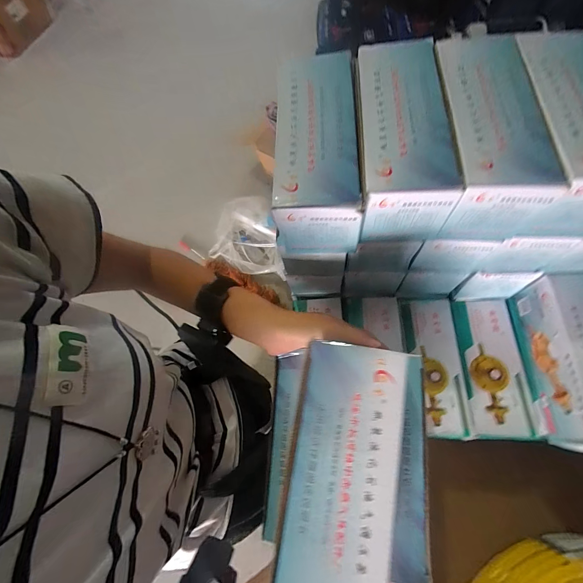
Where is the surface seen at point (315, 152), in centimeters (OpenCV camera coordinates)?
(2.1, -12.1, 24.8)

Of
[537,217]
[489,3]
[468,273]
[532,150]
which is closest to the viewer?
[532,150]

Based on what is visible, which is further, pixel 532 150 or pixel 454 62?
pixel 454 62

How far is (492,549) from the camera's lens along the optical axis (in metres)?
0.422

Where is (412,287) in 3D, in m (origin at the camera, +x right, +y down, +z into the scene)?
(0.176, -0.006, 0.411)

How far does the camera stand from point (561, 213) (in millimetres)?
244

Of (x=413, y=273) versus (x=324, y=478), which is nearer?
(x=324, y=478)

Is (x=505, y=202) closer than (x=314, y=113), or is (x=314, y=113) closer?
(x=505, y=202)

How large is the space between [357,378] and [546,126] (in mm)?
260

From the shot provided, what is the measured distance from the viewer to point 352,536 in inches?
7.71

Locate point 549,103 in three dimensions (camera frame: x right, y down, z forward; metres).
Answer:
(0.223, -0.163, 0.242)

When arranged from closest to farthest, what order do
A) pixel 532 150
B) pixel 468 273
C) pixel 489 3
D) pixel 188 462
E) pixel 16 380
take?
1. pixel 16 380
2. pixel 532 150
3. pixel 188 462
4. pixel 468 273
5. pixel 489 3

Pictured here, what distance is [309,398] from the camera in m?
0.227

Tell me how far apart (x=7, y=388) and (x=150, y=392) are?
98 millimetres

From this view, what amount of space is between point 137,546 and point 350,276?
0.326m

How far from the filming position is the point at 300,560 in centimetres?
20.1

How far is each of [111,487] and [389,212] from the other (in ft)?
0.946

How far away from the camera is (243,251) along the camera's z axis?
5.117ft

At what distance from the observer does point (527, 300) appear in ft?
1.252

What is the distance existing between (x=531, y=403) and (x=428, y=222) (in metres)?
0.287

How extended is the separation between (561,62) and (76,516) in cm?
51.2

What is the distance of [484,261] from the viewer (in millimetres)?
325

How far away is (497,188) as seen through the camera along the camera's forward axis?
0.722 feet
